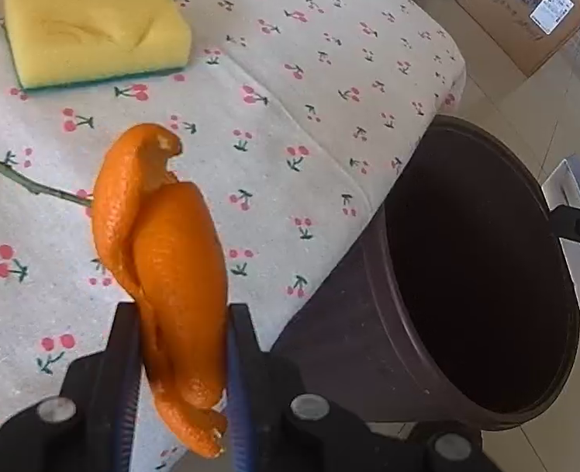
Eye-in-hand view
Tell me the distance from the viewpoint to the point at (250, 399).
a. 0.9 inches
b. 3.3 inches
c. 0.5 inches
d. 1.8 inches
b. 3.3 inches
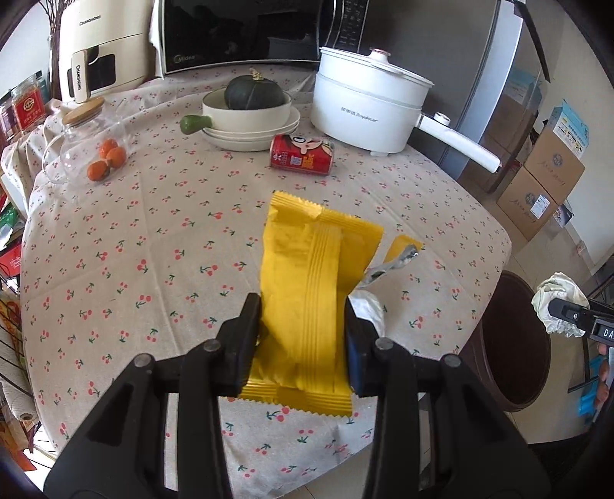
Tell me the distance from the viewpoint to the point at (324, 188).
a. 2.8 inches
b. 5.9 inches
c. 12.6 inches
c. 12.6 inches
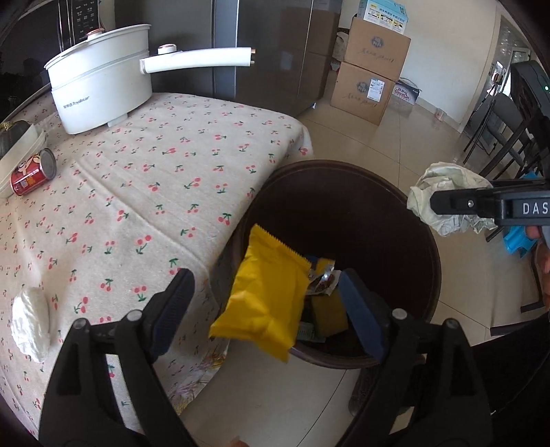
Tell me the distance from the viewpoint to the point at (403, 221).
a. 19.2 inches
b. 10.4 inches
b. 10.4 inches
